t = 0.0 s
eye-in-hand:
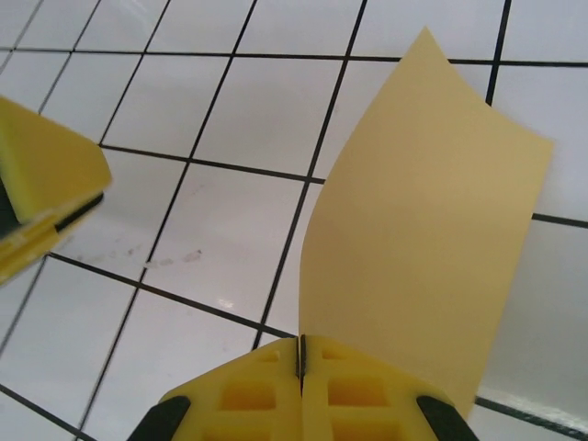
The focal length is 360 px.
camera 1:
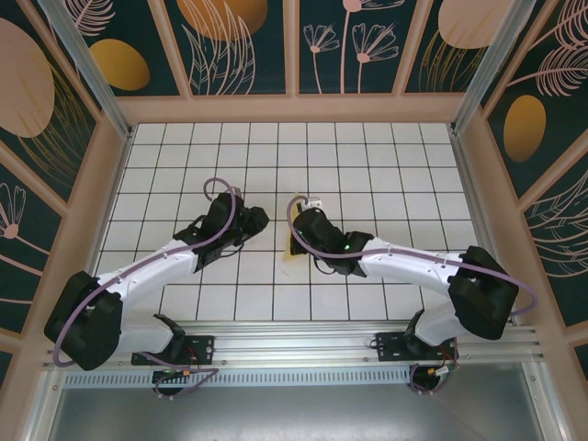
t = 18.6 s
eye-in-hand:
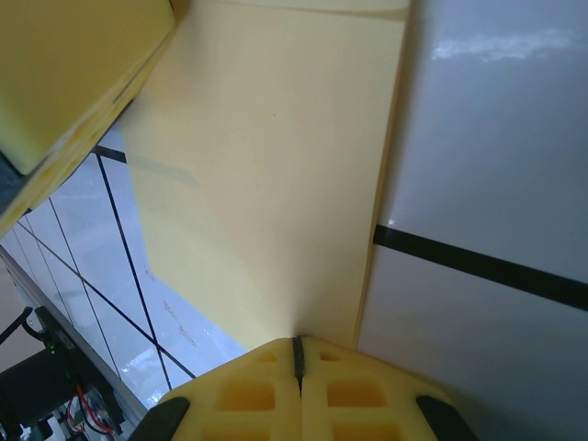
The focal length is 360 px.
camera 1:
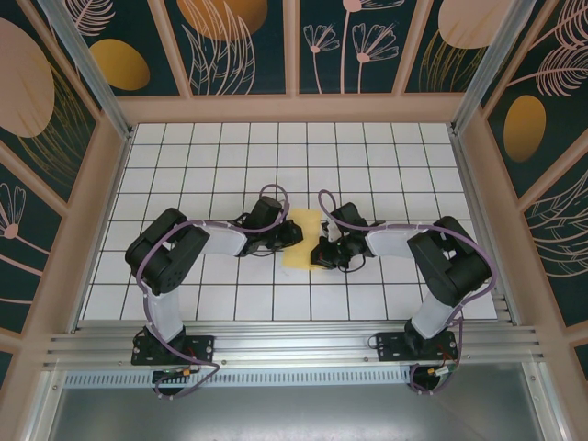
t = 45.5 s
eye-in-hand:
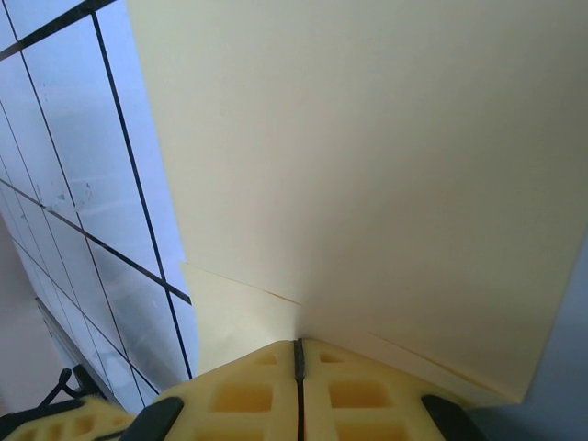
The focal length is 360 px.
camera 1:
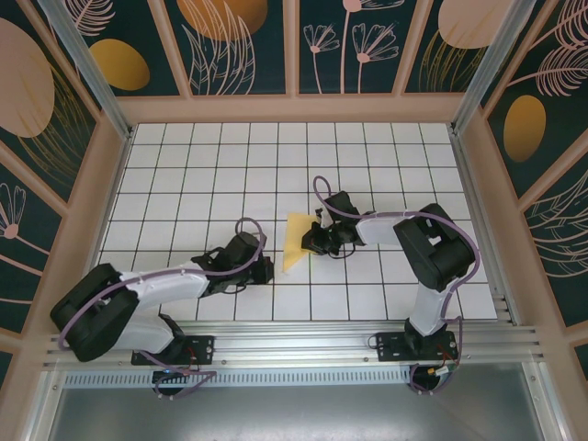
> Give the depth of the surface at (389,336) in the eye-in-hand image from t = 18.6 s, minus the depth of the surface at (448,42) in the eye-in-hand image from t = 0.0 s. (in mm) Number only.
-173
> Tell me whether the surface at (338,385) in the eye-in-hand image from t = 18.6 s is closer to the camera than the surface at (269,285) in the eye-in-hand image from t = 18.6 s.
Yes.
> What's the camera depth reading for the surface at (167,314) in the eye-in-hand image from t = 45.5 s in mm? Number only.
160
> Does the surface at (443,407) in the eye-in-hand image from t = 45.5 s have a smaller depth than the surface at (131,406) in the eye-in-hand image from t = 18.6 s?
Yes.
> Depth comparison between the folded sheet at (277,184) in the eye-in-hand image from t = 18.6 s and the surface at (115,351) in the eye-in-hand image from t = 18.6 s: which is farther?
surface at (115,351) in the eye-in-hand image from t = 18.6 s
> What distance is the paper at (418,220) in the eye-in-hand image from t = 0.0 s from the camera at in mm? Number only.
211
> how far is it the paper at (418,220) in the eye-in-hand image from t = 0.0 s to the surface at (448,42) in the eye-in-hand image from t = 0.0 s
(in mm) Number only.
132
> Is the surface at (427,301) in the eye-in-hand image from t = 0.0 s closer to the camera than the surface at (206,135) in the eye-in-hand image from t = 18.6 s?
No.
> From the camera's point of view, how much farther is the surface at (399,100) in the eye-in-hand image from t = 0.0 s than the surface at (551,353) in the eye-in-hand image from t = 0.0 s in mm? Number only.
68
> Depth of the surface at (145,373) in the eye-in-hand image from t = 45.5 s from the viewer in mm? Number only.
230
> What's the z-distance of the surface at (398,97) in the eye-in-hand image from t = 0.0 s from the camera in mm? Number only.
242
